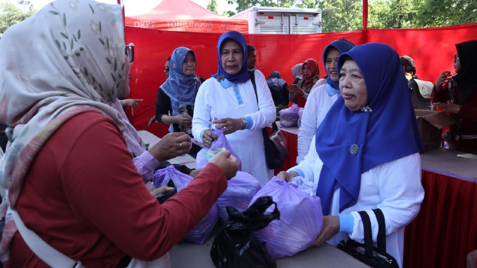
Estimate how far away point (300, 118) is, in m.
4.340
